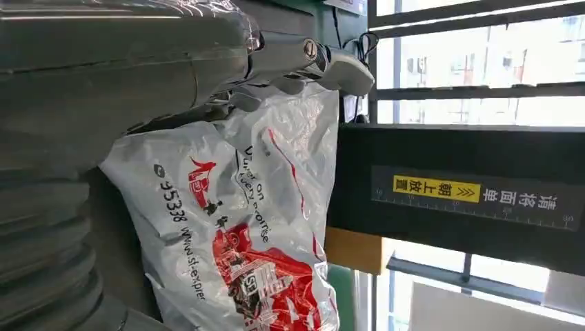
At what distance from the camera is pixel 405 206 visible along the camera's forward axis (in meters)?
0.323

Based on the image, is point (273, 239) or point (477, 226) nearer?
point (273, 239)

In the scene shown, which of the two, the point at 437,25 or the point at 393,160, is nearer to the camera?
the point at 393,160

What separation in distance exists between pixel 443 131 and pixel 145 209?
26.8 centimetres

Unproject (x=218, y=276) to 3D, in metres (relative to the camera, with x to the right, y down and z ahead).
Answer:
(-0.046, 0.063, 0.169)

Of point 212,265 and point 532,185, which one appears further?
point 532,185

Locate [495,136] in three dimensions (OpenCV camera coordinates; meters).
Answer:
(0.180, -0.028, 0.267)

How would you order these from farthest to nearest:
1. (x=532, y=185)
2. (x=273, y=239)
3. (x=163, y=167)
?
(x=532, y=185) > (x=273, y=239) > (x=163, y=167)

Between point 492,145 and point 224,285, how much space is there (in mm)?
258

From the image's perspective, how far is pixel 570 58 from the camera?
177.2cm

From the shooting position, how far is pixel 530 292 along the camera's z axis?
1.978 m

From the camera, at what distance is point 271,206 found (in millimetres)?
187

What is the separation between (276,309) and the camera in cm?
19.8

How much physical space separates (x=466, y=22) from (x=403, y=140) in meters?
2.143

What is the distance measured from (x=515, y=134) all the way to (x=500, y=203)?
65 mm

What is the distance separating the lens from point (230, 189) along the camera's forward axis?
6.49 inches

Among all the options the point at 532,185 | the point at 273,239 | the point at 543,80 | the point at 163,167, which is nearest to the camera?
the point at 163,167

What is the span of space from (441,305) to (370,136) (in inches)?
86.13

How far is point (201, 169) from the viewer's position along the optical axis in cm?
15.1

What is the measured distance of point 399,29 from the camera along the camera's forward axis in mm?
2154

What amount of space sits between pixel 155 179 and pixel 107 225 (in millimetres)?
55

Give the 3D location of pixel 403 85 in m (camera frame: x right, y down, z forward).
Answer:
(0.836, -0.645, 2.317)

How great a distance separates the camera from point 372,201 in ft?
1.119
